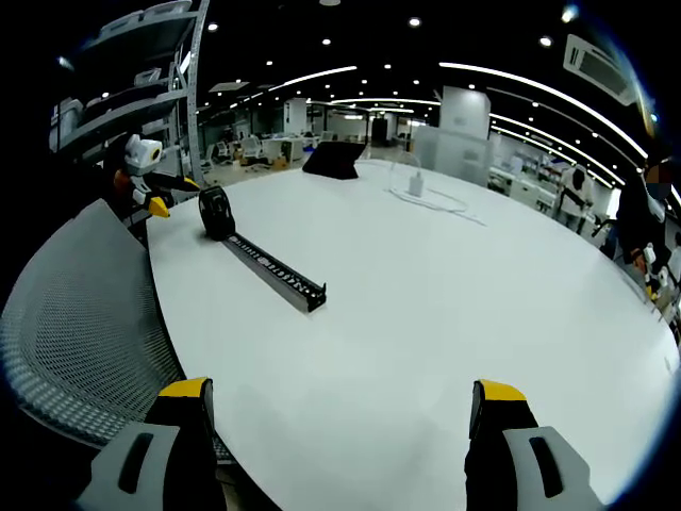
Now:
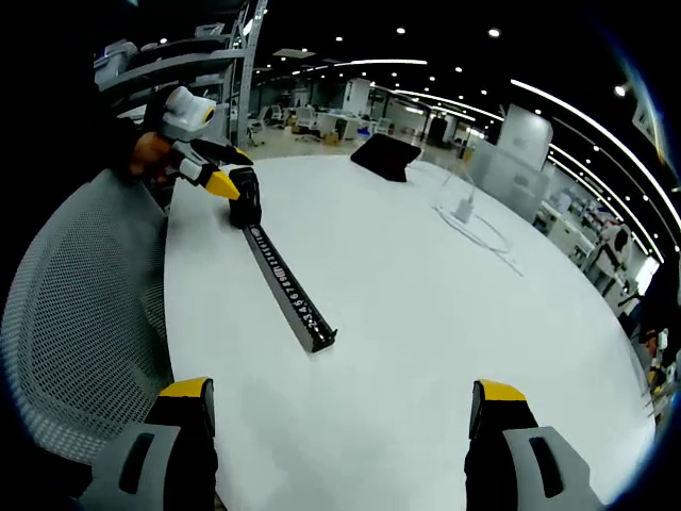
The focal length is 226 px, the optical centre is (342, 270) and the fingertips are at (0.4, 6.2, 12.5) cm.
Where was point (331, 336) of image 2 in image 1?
[322, 293]
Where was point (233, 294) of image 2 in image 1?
[225, 287]
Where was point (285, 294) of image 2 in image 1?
[273, 274]
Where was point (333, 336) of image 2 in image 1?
[324, 292]
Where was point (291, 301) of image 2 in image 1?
[279, 277]
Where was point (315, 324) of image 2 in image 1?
[305, 287]
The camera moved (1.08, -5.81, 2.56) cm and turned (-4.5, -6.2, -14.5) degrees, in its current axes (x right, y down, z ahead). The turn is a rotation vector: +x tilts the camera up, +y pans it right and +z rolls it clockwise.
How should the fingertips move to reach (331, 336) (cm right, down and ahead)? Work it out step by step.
Same point in image 1: (322, 293)
Lens distortion: small
Corrected for the turn = (322, 293) rotated by (4.5, 6.2, 14.5) degrees = (343, 273)
Disparity in y = 273 - 336 = -63 px
Pixels from centre = 273 - 270 = 3 px
Depth = (focal length * move down - pixels from centre * move ahead) / disparity = (226 * (-5.81) - 3 * 2.56) / (-63) = (-1313.06 - 7.68) / (-63) = -1320.74 / (-63) = 21.0 cm
Right of the camera ≈ -1.0 cm
Down from the camera ≈ 6.4 cm
Offset = (right, down, depth) - fingertips = (-1.0, 6.4, 21.0) - (0.4, 6.2, 12.5) = (-1.4, 0.2, 8.5) cm
Would closing now pinch that exact spot? no
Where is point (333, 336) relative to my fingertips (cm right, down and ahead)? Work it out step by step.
Same point in image 1: (324, 292)
Lens distortion: small
Corrected for the turn = (324, 292) rotated by (4.5, 6.2, 14.5) degrees = (346, 272)
Disparity in y = 272 - 336 = -64 px
Pixels from centre = 272 - 270 = 2 px
Depth = (focal length * move down - pixels from centre * move ahead) / disparity = (226 * (-5.81) - 2 * 2.56) / (-64) = (-1313.06 - 5.12) / (-64) = -1318.18 / (-64) = 20.6 cm
Right of the camera ≈ -0.8 cm
Down from the camera ≈ 6.2 cm
Offset = (right, down, depth) - fingertips = (-0.8, 6.2, 20.6) - (0.4, 6.2, 12.5) = (-1.2, 0.0, 8.1) cm
Would closing now pinch that exact spot? no
